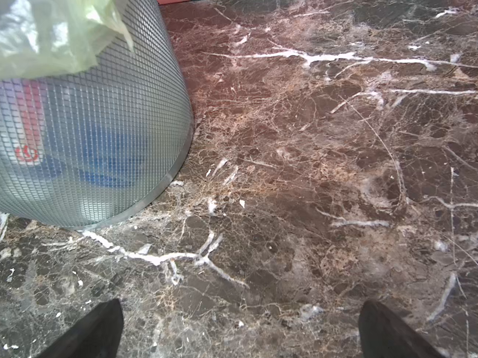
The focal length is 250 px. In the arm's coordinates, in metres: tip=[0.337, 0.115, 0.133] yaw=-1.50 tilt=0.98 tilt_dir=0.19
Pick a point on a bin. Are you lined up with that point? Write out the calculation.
Bin: pixel (81, 119)
Spot straight below the gripper: (262, 317)
Gap right in the picture ~ -0.102 m
Gap up in the picture ~ 0.105 m
Picture right, in the arm's axes = (cos(yaw), sin(yaw)) = (cos(-1.50), sin(-1.50)) = (0.071, -0.997)
Picture up, in the arm's axes = (-sin(yaw), cos(yaw)) = (0.997, 0.071)
Move = gap right * picture right + gap up * picture up = -0.102 * (0.071, -0.997) + 0.105 * (0.997, 0.071) = (0.097, 0.109) m
New position = tip + move = (0.337, 0.115) + (0.097, 0.109) = (0.434, 0.224) m
Distance to move = sqrt(0.097**2 + 0.109**2) = 0.146 m
Lined up (within 0.02 m)? 0.146 >= 0.02, so no
